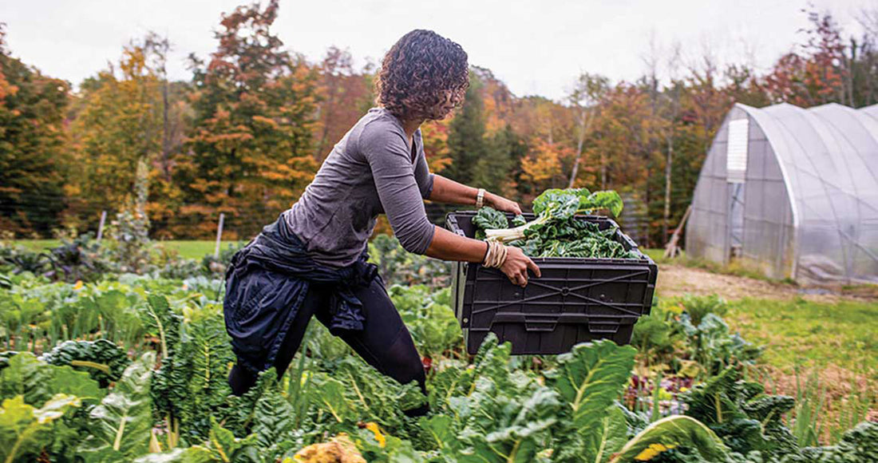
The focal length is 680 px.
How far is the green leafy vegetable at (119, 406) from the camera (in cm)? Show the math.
Opposite edges: (134, 360), (130, 462)
Physical size ≈ 20.1 cm
Size in pixels = sqrt((134 - 130)^2 + (462 - 360)^2) = 102 px
Distance = focal length * physical size / size in pixels = 680 * 20.1 / 102 = 134.0 cm
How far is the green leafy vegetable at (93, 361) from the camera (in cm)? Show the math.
Opposite edges: (55, 346), (121, 375)
Physical size ≈ 18.2 cm
Size in pixels = sqrt((121 - 55)^2 + (375 - 346)^2) = 72 px
Distance = focal length * physical size / size in pixels = 680 * 18.2 / 72 = 171.9 cm
